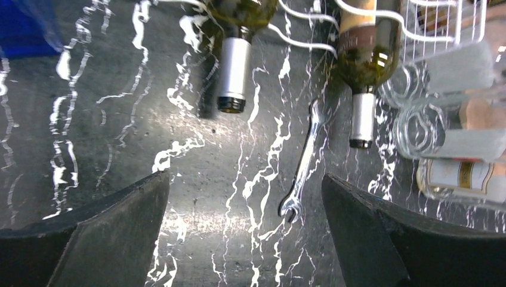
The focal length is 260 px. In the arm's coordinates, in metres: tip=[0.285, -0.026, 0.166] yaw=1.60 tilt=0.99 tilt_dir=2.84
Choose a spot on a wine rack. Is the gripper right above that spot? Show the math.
Wine rack: pixel (443, 24)
Spot straight below the gripper: (186, 165)
Offset right in the image: about 0.268 m
Offset up in the image: about 0.162 m
Image right, in the arm's axes = (cos(yaw), sin(yaw)) = (cos(1.60), sin(1.60)) = (-0.029, 1.000)
Image up, in the arm's axes = (-sin(yaw), cos(yaw)) = (-1.000, -0.029)
Move = offset right * image right + offset up * image up = 0.268 * (-0.029, 1.000) + 0.162 * (-1.000, -0.029) = (-0.170, 0.263) m
Target = tip + move = (0.285, -0.026) + (-0.170, 0.263) = (0.115, 0.237) m
Distance to move = sqrt((-0.170)^2 + 0.263^2) = 0.313 m
Lined up (within 0.02 m)? 0.313 >= 0.02, so no
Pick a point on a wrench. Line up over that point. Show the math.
Wrench: pixel (292, 201)
Spot straight below the gripper: (186, 165)
Offset right in the image: about 0.140 m
Offset up in the image: about -0.050 m
Image right, in the arm's axes = (cos(yaw), sin(yaw)) = (cos(1.60), sin(1.60)) = (-0.029, 1.000)
Image up, in the arm's axes = (-sin(yaw), cos(yaw)) = (-1.000, -0.029)
Move = offset right * image right + offset up * image up = 0.140 * (-0.029, 1.000) + (-0.050) * (-1.000, -0.029) = (0.046, 0.141) m
Target = tip + move = (0.285, -0.026) + (0.046, 0.141) = (0.331, 0.115) m
Distance to move = sqrt(0.046^2 + 0.141^2) = 0.148 m
Lined up to begin with (within 0.02 m)? 0.148 >= 0.02, so no
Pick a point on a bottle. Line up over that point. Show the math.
Bottle: pixel (369, 33)
Spot straight below the gripper: (186, 165)
Offset right in the image: about 0.200 m
Offset up in the image: about 0.157 m
Image right, in the arm's axes = (cos(yaw), sin(yaw)) = (cos(1.60), sin(1.60)) = (-0.029, 1.000)
Image up, in the arm's axes = (-sin(yaw), cos(yaw)) = (-1.000, -0.029)
Move = offset right * image right + offset up * image up = 0.200 * (-0.029, 1.000) + 0.157 * (-1.000, -0.029) = (-0.163, 0.195) m
Target = tip + move = (0.285, -0.026) + (-0.163, 0.195) = (0.122, 0.169) m
Distance to move = sqrt((-0.163)^2 + 0.195^2) = 0.254 m
Lined up to begin with (within 0.02 m)? 0.254 >= 0.02, so no
